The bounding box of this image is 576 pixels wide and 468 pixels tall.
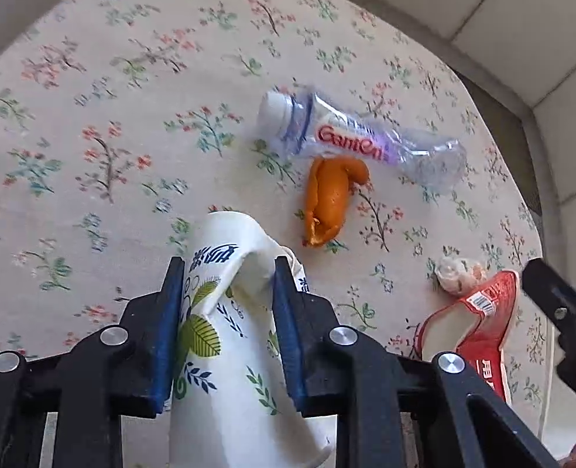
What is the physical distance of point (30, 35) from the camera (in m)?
0.215

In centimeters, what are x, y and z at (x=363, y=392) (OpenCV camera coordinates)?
(1.5, 3.1, 6.5)

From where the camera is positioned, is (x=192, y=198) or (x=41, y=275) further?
(x=192, y=198)

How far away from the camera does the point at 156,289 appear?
199 millimetres

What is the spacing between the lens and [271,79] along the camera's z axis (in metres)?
0.282

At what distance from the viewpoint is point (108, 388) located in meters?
0.061

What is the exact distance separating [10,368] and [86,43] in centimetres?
27.7

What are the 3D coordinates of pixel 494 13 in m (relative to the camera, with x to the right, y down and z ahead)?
(0.602, -0.561, 0.736)

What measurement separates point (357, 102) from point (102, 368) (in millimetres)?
305

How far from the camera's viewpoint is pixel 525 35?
2.483 feet

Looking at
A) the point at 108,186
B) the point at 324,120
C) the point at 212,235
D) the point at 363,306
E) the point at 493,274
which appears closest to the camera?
the point at 212,235

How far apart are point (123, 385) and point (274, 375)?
4.3 centimetres

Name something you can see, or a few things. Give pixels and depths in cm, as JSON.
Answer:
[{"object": "orange curled peel", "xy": [328, 201], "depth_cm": 23.4}, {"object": "small crumpled whitish wad", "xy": [456, 272], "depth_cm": 26.8}, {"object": "floral-print cloth tabletop", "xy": [27, 161], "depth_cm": 18.5}]

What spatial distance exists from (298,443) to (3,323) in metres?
0.175

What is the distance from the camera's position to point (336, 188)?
0.788ft

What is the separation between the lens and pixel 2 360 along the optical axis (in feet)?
0.189

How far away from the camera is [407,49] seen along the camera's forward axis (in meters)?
0.390

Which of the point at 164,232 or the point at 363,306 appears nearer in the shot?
the point at 164,232
